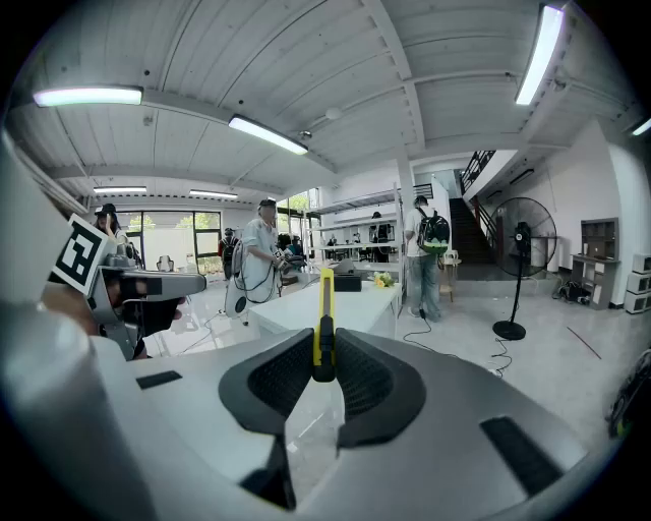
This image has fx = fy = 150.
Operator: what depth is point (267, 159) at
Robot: Looks like 270.0 centimetres.
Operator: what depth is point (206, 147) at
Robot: Looks like 183.0 centimetres.
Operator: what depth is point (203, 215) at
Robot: Looks like 447.8 centimetres.
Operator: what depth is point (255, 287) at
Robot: Looks like 134.9 centimetres.
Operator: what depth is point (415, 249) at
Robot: Looks like 177.7 centimetres.
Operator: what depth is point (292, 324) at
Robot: Looks like 58.9 centimetres.
